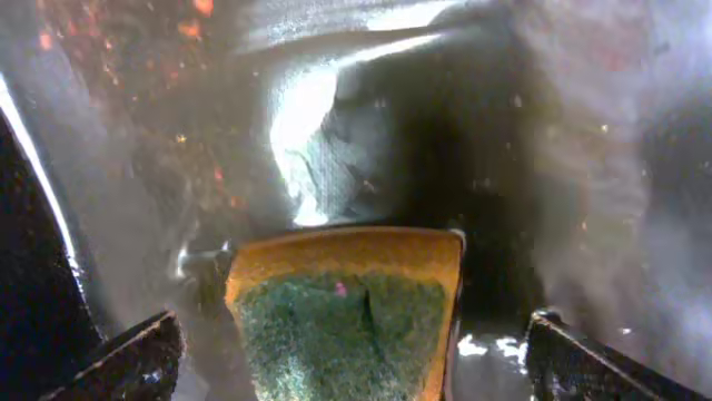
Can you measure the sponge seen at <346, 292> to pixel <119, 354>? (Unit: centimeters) 4.7 cm.
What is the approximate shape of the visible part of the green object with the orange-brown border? Roughly a four-sided block
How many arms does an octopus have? An octopus has eight arms.
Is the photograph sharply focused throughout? No, much of the photograph appears blurry and lacks fine detail.
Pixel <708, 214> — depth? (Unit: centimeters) 8.3 cm.
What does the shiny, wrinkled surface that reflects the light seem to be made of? It seems to be made of a thin, glossy plastic film.
